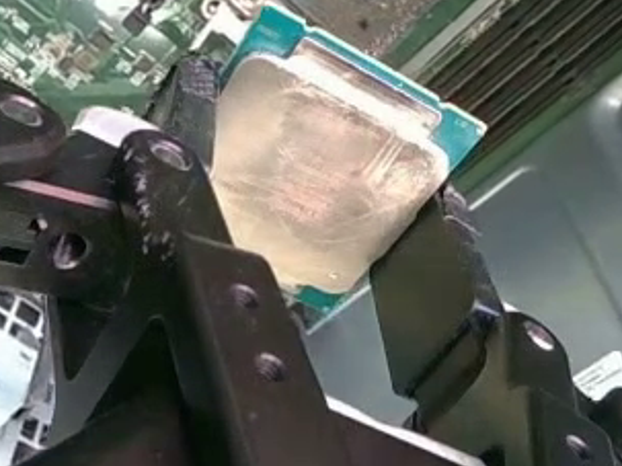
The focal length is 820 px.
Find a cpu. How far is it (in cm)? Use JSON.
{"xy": [325, 167], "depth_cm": 14.3}
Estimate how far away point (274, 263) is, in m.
0.157
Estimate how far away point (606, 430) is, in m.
0.109
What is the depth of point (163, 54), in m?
0.281
